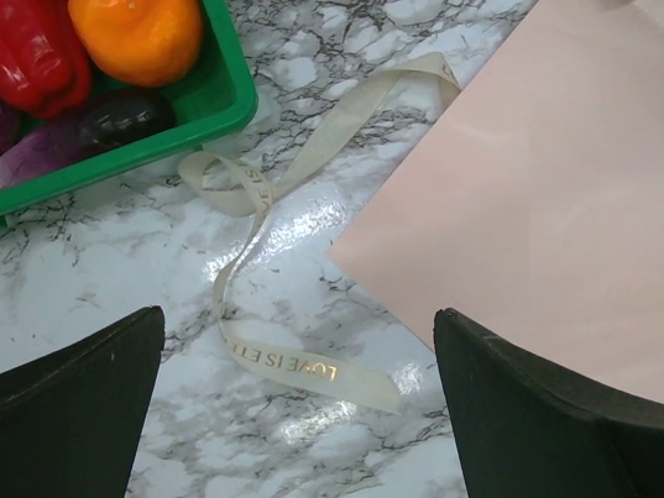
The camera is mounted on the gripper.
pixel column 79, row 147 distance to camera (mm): 296
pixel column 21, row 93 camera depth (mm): 282
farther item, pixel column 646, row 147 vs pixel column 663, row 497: pixel column 646, row 147
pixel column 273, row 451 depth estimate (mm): 338
